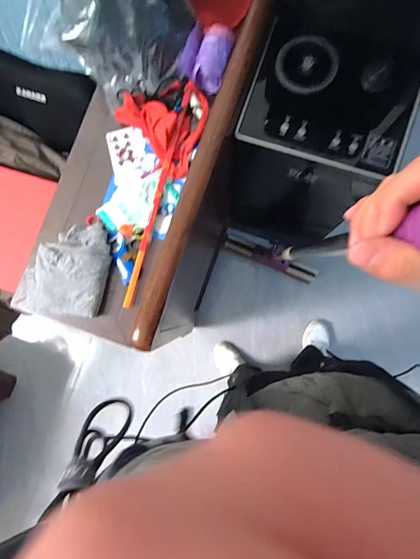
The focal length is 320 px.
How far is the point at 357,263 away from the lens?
0.194 meters

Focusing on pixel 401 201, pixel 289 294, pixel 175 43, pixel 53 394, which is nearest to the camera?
pixel 401 201

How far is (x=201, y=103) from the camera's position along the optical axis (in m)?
0.622

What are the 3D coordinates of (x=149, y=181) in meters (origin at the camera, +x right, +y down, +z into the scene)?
(-0.118, -0.191, 0.624)

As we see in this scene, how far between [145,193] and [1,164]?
0.447 m

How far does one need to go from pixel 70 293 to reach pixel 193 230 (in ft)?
1.626

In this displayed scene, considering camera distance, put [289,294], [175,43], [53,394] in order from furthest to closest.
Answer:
1. [53,394]
2. [289,294]
3. [175,43]

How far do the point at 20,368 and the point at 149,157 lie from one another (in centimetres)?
113.9

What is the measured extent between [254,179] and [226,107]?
0.579 meters

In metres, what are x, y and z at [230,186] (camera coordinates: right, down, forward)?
(0.073, -0.329, 1.133)

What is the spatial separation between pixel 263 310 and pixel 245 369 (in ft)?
0.779

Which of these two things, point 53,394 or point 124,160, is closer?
point 124,160

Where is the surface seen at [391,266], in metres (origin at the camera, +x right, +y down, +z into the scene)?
(0.104, -0.007, 0.185)

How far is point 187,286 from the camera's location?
1021mm

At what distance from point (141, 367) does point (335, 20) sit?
1232 millimetres

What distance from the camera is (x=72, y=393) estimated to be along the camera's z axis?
135.7 cm

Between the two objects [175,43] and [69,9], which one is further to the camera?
[175,43]

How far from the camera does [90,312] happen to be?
0.589m

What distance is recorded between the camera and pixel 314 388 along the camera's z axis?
0.399 m

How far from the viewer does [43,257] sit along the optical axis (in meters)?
0.588

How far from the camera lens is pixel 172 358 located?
129.5cm

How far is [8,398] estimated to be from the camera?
1.286 meters

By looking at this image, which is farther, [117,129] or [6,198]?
[6,198]
